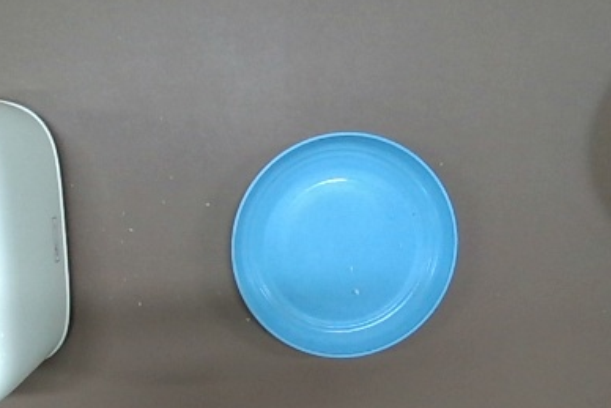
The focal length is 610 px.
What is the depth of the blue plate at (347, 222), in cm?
54.2
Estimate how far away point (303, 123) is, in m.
0.536
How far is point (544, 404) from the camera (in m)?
0.588
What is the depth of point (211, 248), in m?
0.555
